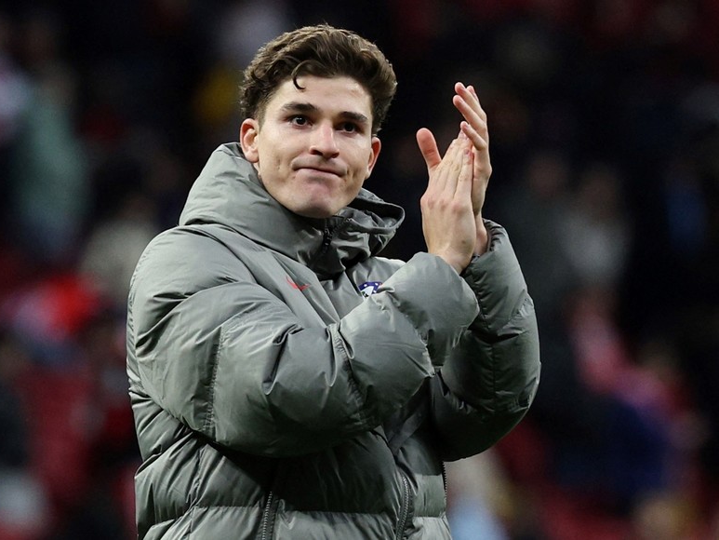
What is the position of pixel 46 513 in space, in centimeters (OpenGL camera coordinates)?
(-150, -116, -1314)

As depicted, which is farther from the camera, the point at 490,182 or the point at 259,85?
the point at 490,182

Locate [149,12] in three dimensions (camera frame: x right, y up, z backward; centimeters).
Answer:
(-138, 168, -1797)

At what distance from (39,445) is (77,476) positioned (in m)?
0.27

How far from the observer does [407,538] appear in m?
5.34

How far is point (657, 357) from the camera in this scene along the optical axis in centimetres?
1798

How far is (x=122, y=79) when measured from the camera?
17.3 meters

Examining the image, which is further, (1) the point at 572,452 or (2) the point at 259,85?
(1) the point at 572,452

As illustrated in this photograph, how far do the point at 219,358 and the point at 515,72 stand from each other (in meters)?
14.5

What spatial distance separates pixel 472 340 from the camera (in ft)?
18.6

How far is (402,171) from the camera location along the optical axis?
16156mm

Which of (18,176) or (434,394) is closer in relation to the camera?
(434,394)

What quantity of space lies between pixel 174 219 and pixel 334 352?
34.0 ft

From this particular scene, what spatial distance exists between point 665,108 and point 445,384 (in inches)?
569

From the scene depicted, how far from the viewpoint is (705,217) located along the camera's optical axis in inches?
750

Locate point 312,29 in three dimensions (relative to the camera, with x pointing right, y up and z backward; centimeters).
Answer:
(-10, 52, -593)

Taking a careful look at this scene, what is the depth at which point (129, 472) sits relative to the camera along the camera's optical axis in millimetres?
13291

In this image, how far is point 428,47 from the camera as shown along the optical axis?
18999 mm

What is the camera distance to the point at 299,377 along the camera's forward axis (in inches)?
190

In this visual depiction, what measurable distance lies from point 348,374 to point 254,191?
33.6 inches

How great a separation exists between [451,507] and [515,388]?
815 centimetres
